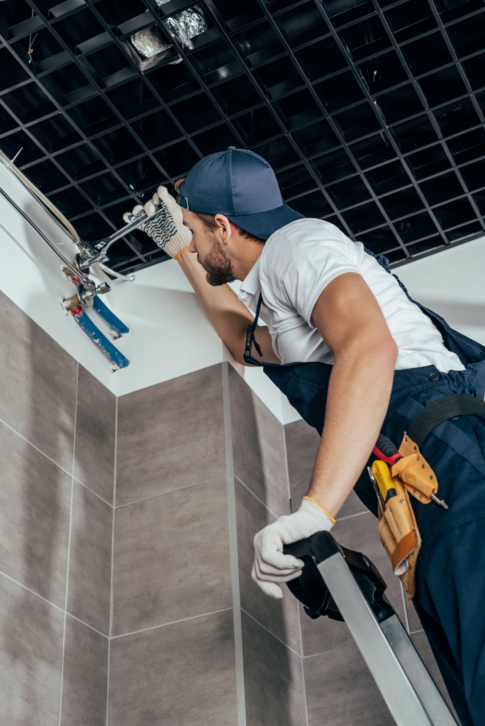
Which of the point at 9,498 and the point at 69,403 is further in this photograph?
the point at 69,403

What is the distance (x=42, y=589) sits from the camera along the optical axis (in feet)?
5.83

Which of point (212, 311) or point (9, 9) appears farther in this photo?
point (212, 311)

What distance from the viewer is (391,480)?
48.2 inches

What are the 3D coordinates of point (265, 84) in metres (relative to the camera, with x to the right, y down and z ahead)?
(0.07, -0.86, 2.17)

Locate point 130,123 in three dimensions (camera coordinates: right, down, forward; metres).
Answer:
(-0.35, -0.76, 2.23)

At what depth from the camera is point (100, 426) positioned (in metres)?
2.31

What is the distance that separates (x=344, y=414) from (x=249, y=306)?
0.57 m

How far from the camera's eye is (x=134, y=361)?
251 cm

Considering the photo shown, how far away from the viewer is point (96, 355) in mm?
2430

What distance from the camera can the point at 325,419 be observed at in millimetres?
1143

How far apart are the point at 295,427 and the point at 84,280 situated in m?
0.96

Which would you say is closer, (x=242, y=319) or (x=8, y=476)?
(x=8, y=476)

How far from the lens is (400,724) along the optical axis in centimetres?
102

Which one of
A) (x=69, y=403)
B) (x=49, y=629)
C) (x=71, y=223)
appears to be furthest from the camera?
(x=71, y=223)

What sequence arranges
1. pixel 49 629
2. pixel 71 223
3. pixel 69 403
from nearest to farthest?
pixel 49 629
pixel 69 403
pixel 71 223

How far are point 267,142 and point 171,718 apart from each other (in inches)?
68.3

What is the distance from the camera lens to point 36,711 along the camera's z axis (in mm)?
1632

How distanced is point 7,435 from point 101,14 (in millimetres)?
1174

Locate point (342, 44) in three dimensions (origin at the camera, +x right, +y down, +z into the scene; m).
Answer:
(0.29, -0.91, 2.01)

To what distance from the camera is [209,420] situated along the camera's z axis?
227 cm

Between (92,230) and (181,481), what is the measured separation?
1.02 m

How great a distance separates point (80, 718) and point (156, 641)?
27 centimetres
